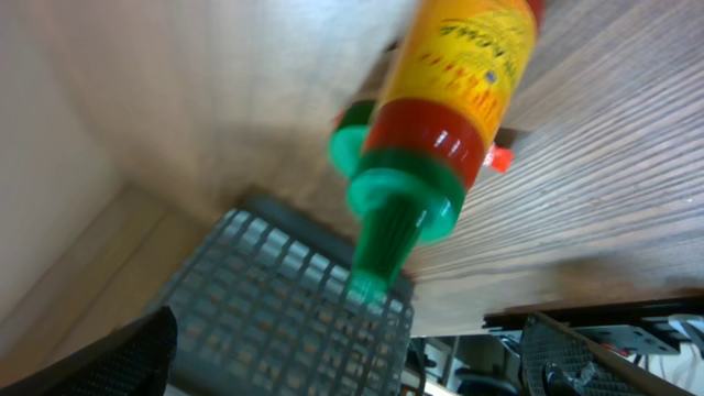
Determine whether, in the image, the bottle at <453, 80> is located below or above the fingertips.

Above.

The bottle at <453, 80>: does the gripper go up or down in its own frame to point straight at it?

Up.

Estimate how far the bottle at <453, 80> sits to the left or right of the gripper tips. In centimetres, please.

Right 3.7 centimetres.

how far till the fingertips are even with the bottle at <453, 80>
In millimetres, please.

~60 millimetres.

